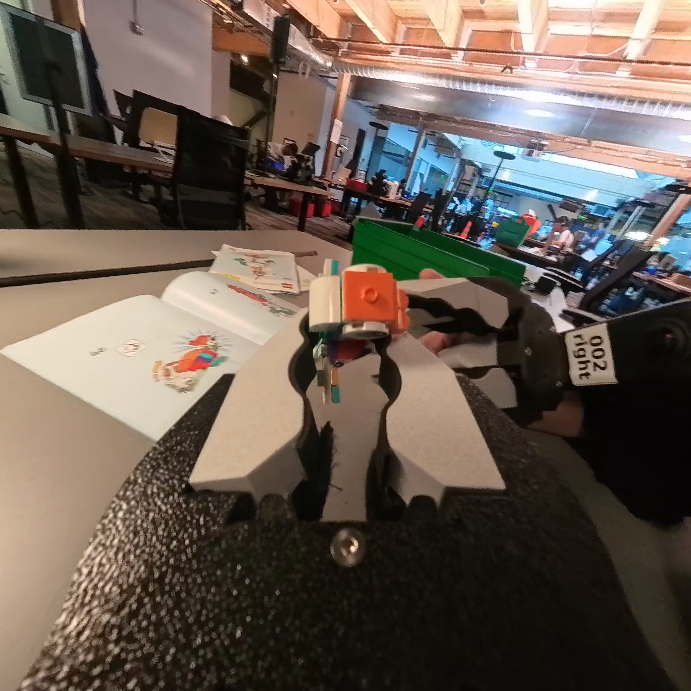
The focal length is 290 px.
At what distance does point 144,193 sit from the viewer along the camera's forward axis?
3.946m

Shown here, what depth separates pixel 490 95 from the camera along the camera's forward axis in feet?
16.374

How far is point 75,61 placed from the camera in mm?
1299

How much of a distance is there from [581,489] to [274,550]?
0.304 metres

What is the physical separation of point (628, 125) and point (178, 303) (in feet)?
21.612

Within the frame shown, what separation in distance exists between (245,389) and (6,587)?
0.132 meters

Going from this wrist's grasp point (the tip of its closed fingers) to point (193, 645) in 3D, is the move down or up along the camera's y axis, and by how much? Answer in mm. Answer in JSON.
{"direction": "down", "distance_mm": 56}

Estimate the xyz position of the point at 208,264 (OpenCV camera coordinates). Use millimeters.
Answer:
(-210, -124, 446)

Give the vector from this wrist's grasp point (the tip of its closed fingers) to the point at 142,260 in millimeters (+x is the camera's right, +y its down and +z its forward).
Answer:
(-275, -100, 240)

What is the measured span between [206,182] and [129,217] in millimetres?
1698

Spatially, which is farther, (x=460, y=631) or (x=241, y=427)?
(x=241, y=427)

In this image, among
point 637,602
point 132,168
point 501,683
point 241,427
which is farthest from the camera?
point 132,168

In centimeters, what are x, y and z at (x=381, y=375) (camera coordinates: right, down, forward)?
(1.4, 1.1, 10.9)

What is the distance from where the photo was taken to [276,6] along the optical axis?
489.7 centimetres

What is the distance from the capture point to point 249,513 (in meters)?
0.065

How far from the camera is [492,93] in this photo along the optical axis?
470.5 cm

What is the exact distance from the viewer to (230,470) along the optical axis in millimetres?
65

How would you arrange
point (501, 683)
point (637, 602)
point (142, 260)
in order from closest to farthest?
point (501, 683) → point (637, 602) → point (142, 260)

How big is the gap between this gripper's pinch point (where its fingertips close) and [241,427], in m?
0.089

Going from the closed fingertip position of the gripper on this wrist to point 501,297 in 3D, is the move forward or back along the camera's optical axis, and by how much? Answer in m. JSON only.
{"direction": "forward", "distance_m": 0.042}

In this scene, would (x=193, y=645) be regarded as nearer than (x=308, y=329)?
Yes

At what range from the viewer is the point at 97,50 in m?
4.464

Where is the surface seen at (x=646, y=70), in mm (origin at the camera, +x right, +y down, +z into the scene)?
(3900, -3555, 3751)

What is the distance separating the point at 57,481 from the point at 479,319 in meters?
0.249

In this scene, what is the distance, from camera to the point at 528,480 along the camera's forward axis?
64 millimetres

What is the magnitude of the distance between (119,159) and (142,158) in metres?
0.247

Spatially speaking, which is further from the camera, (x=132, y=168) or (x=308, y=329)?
(x=132, y=168)
